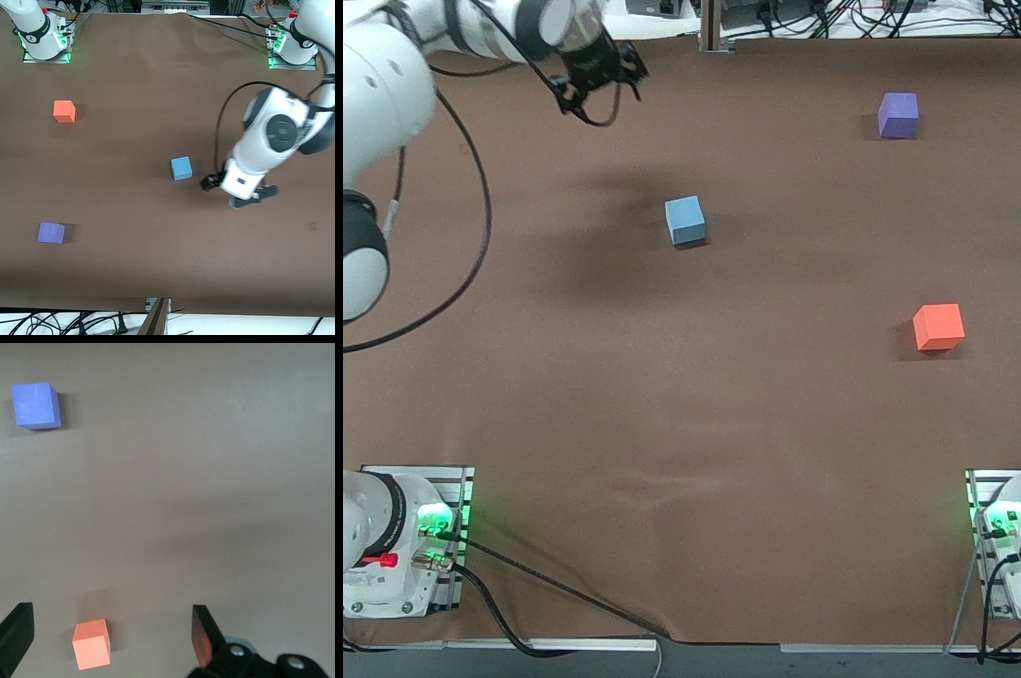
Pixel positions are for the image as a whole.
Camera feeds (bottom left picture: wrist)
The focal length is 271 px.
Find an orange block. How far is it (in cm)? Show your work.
Location: (92, 644)
Edge pixels: (73, 648), (109, 641)
Span in pixels = √((109 - 73)² + (648 - 641)²) = 37 px
Real span ≈ 7.0 cm
Distance = focal length · real span / span in pixels = 271 · 7.0 / 37 = 51.3 cm
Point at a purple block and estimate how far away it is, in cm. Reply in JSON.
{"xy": [35, 406], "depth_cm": 42.2}
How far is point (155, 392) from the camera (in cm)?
48.7
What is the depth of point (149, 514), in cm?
52.8
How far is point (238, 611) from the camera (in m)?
0.58
